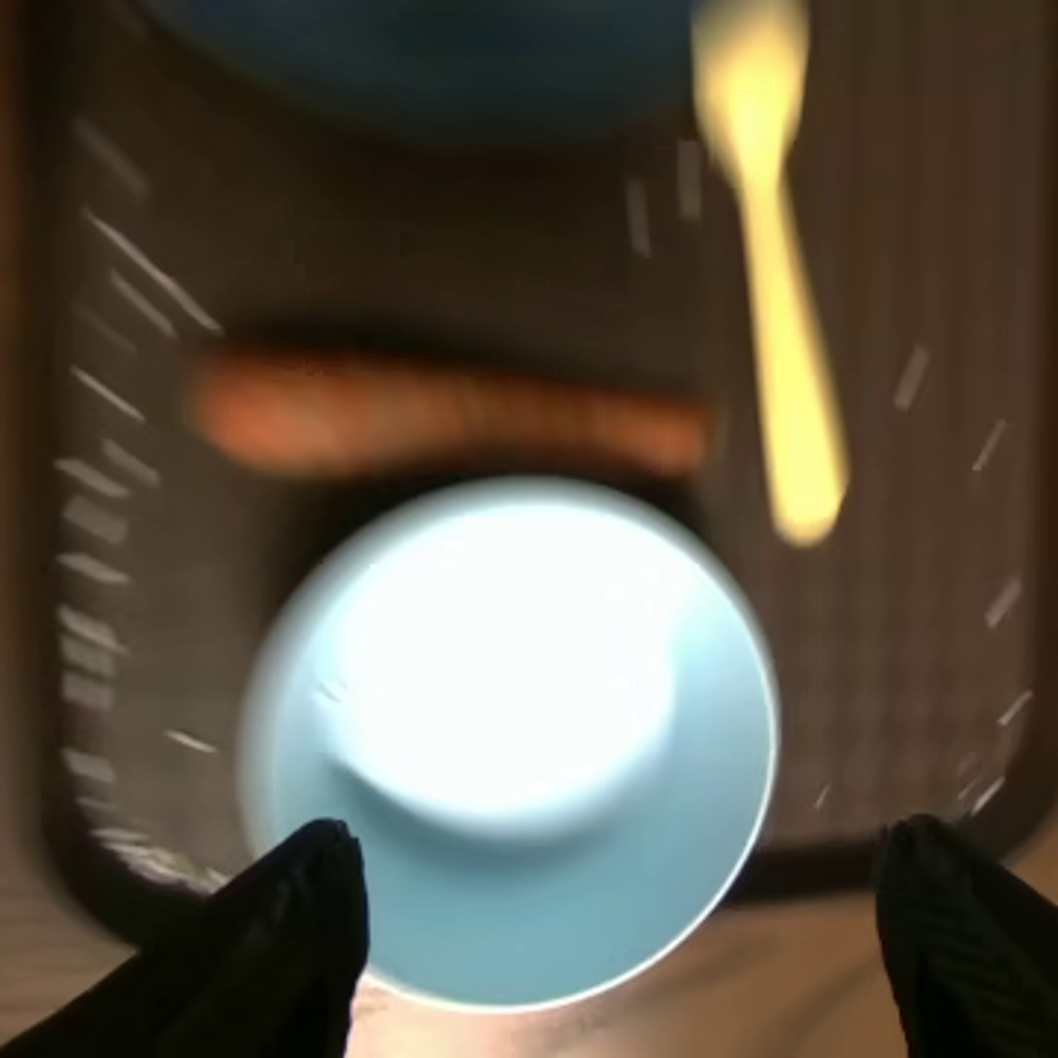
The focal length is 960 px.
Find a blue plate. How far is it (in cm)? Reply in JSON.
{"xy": [518, 921], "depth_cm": 24.7}
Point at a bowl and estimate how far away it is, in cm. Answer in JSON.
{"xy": [509, 709], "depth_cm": 26.0}
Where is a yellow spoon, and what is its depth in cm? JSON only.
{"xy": [739, 54], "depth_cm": 26.2}
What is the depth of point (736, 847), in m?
0.256
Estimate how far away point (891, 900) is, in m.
0.093
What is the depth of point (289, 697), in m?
0.239
